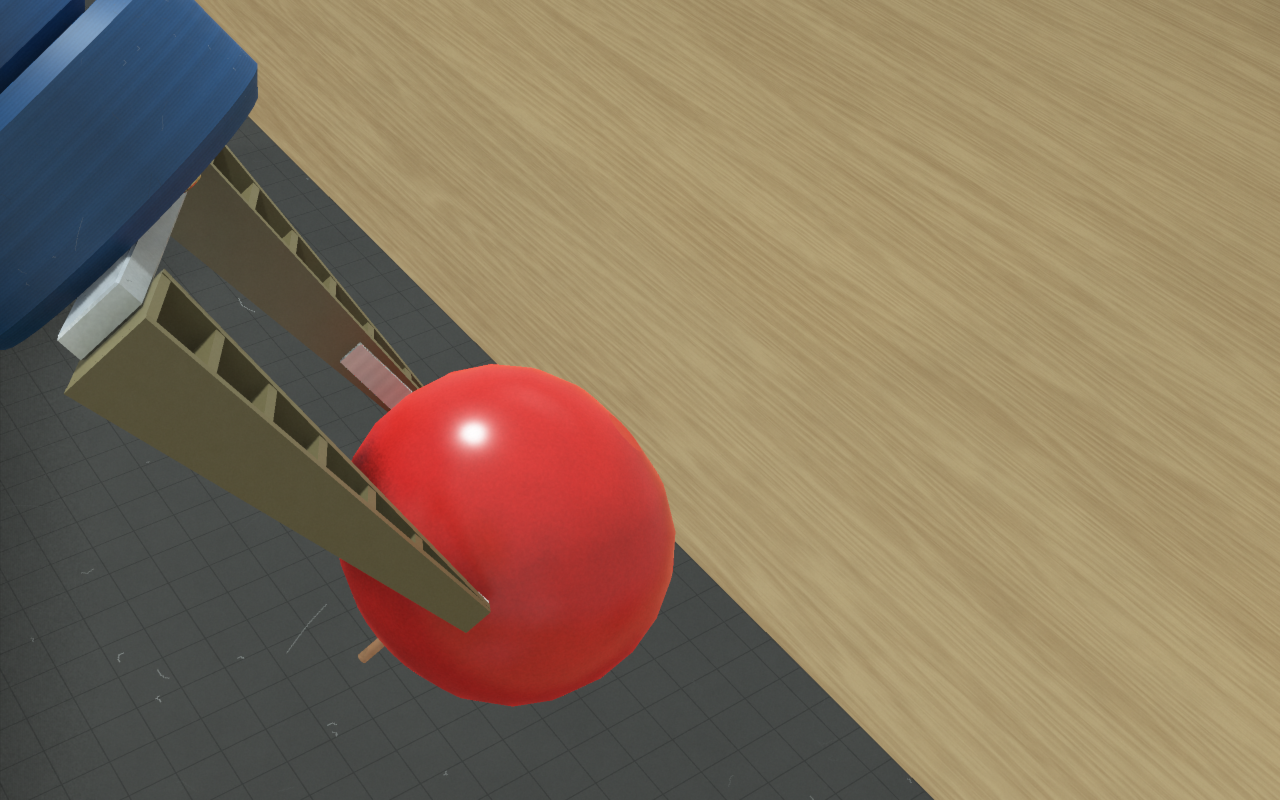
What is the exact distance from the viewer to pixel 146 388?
261mm

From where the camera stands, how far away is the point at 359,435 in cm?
64.7

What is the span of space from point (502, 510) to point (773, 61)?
263.6 cm

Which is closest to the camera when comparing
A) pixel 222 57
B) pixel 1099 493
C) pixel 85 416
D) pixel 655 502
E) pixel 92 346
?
pixel 92 346

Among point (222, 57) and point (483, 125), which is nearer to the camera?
point (222, 57)

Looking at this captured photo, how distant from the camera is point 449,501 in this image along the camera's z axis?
317 millimetres

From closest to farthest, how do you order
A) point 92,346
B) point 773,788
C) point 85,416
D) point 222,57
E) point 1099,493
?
point 92,346 < point 222,57 < point 773,788 < point 85,416 < point 1099,493

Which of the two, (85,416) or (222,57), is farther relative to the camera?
(85,416)

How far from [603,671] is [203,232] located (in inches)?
5.27

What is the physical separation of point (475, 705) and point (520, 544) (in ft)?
0.798

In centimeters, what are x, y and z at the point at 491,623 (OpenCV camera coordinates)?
(-3.0, 4.5, 31.8)

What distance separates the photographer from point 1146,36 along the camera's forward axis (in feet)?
9.912

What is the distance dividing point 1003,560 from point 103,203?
5.724 ft

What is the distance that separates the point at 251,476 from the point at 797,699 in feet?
1.042

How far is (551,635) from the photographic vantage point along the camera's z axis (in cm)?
32.2

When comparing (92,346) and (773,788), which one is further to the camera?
(773,788)

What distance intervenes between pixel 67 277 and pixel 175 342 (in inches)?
1.25

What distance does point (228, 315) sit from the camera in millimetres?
703

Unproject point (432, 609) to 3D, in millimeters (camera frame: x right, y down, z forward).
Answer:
(-41, 41, 307)

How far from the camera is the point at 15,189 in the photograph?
0.881 ft

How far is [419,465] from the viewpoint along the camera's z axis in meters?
0.323

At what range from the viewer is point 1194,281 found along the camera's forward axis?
7.865 feet

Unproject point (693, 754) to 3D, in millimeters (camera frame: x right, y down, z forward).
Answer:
(18, 121, 534)
